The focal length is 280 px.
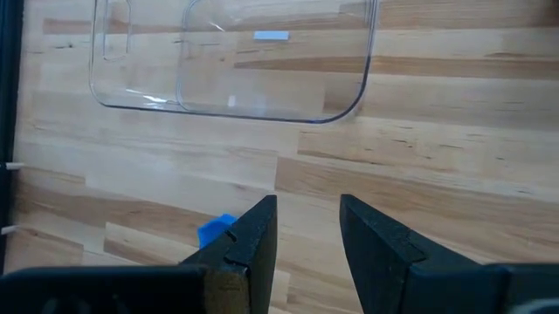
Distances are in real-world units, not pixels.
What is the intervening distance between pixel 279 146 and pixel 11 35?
0.493 m

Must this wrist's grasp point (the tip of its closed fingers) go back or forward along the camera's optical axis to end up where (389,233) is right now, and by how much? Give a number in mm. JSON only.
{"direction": "back", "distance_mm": 37}

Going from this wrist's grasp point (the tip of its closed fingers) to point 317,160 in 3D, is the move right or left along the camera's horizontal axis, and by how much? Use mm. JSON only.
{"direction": "right", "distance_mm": 24}

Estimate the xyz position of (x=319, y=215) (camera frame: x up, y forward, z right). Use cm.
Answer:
(-6.2, 30.3, 3.6)

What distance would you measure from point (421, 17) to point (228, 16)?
21.3 cm

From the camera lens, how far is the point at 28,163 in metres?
0.459

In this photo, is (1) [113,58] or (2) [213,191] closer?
(2) [213,191]

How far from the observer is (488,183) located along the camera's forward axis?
0.828 ft

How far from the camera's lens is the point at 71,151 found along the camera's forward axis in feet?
1.397

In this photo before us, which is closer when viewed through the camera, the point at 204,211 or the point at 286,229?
the point at 286,229

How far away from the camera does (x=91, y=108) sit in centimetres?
41.2

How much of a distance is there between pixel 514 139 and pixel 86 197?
530mm

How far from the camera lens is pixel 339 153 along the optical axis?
0.296 m

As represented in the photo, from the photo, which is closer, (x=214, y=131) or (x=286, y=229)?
(x=286, y=229)

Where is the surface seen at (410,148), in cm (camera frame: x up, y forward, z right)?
(0.9, 27.4, 12.1)

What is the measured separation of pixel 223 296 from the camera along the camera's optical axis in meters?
0.042

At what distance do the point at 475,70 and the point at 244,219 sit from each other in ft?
0.889

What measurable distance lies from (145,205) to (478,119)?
0.396m

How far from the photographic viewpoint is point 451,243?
0.860 ft

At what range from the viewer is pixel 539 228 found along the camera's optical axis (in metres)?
0.241

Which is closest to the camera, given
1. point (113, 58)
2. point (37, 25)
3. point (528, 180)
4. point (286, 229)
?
point (528, 180)

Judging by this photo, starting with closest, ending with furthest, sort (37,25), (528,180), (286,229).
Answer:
(528,180) → (286,229) → (37,25)

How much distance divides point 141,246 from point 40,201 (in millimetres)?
215

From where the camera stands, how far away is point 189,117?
35.6 centimetres

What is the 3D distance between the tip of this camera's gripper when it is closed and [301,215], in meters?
0.205

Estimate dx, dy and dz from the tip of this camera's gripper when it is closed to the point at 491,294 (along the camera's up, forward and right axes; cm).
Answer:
(0.0, -7.1, 1.7)

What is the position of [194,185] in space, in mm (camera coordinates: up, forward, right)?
(-35, 354, -114)
